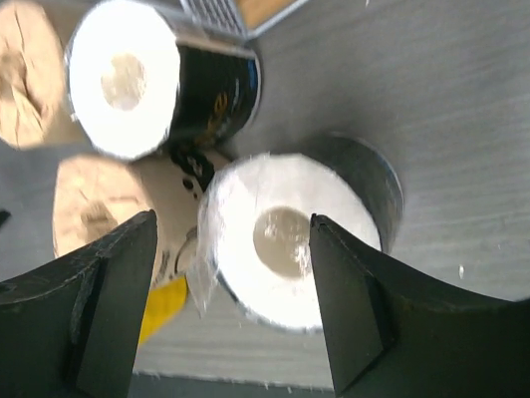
Were this image turned on its side clockwise, would the white paper-wrapped paper towel roll at 259,204 be shown above or below the tan-brown paper-wrapped roll at 15,60?
Answer:
below
If the arm slides the tan-brown paper-wrapped roll at 15,60 to the left in the image, does that move it toward or away from the white paper-wrapped paper towel roll at 259,204?
Answer:
away from
